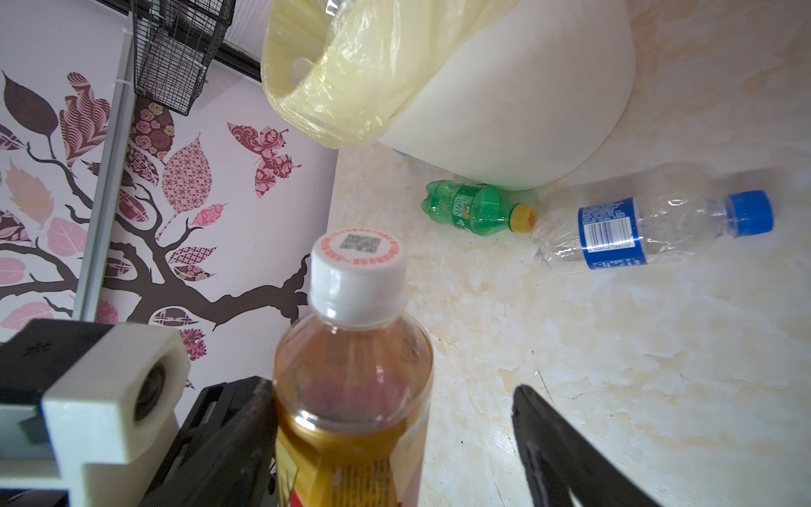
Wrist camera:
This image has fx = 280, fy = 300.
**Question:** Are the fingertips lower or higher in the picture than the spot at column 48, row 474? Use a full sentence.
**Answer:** In the picture, the fingertips appear higher than the spot at column 48, row 474.

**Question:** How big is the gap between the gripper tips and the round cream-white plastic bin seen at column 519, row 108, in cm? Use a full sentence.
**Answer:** The Euclidean distance from the gripper fingertips to the round cream-white plastic bin seen at column 519, row 108 is 21.8 centimeters.

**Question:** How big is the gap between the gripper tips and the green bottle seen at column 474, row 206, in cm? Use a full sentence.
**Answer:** The Euclidean distance from the gripper fingertips to the green bottle seen at column 474, row 206 is 29.0 centimeters.

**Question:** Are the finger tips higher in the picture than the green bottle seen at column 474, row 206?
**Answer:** No.

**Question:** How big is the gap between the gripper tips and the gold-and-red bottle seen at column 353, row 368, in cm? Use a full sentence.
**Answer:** The Euclidean distance from the gripper fingertips to the gold-and-red bottle seen at column 353, row 368 is 2.1 centimeters.

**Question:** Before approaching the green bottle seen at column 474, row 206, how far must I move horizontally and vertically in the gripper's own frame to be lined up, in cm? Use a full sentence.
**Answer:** The in-plane displacement from the gripper axis to the green bottle seen at column 474, row 206 amounts to 10.4 centimeters right and 3.5 centimeters down.

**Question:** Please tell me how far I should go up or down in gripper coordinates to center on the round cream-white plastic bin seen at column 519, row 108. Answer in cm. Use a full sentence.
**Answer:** The up/down move of the end effector in its own frame that lines it up with the round cream-white plastic bin seen at column 519, row 108 is 7.4 centimeters up.

